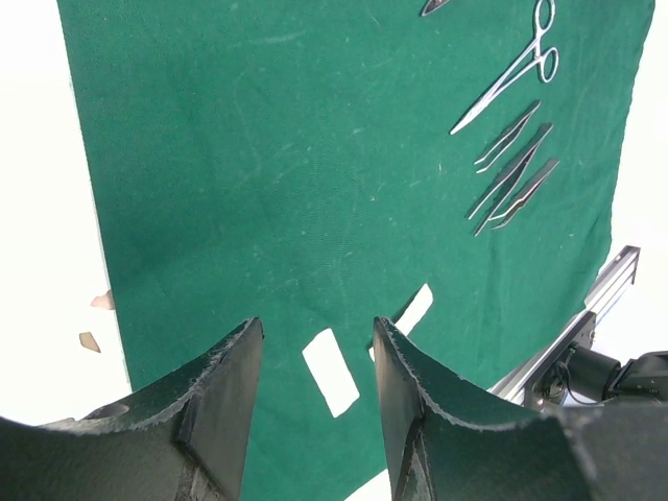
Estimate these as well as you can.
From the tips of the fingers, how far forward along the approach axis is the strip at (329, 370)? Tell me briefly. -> Along the tool axis, the strip at (329, 370) sits beyond the tool tip by 1.6 inches.
